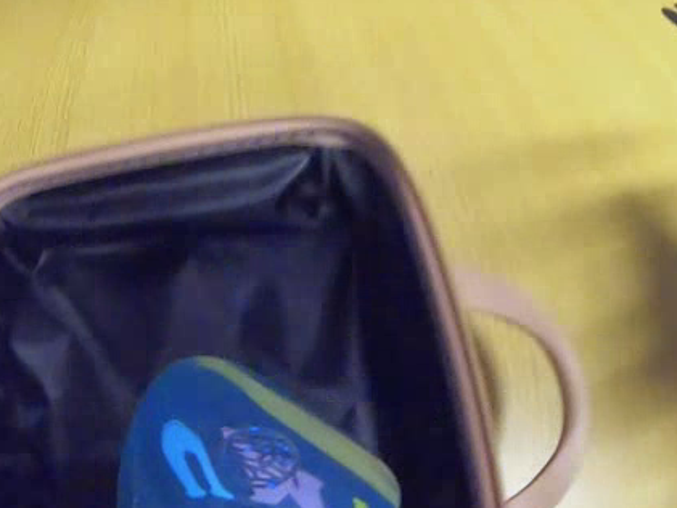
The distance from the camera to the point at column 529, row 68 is 0.381 meters.
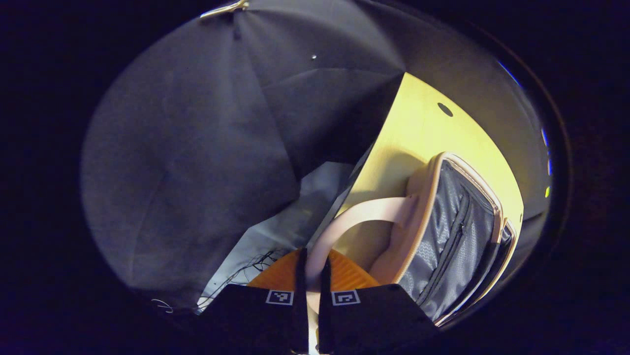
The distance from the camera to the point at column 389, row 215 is 0.136 meters.
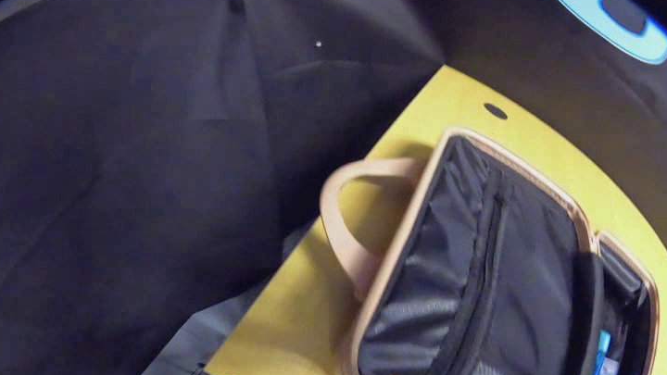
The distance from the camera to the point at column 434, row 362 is 0.164 meters.
